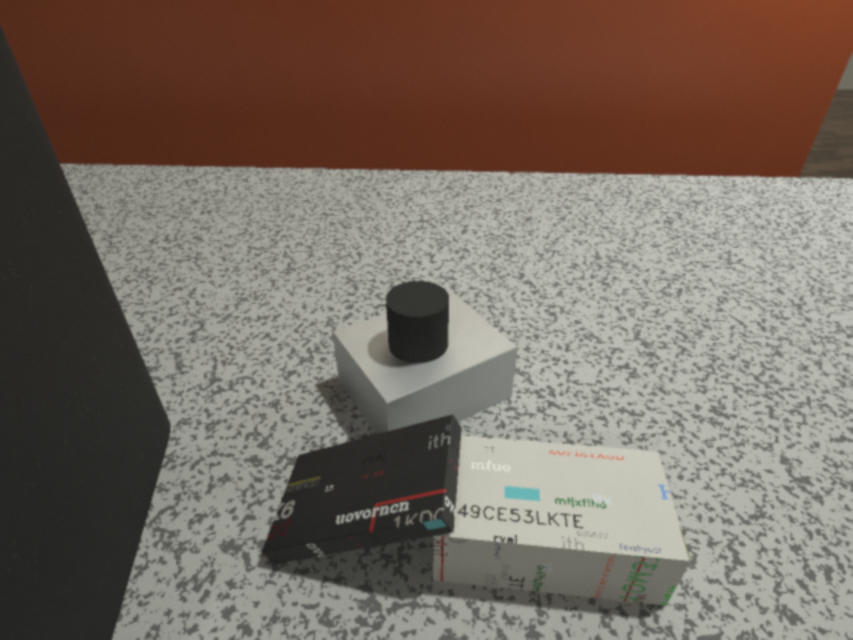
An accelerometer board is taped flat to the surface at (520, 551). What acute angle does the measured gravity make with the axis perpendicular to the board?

89°

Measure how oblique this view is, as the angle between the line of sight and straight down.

53°

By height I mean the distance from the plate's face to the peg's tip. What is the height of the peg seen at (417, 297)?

2.8 cm

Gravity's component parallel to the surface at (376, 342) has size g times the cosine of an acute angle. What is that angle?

90°

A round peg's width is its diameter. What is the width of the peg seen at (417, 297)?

3.1 cm

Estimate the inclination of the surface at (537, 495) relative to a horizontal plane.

0°

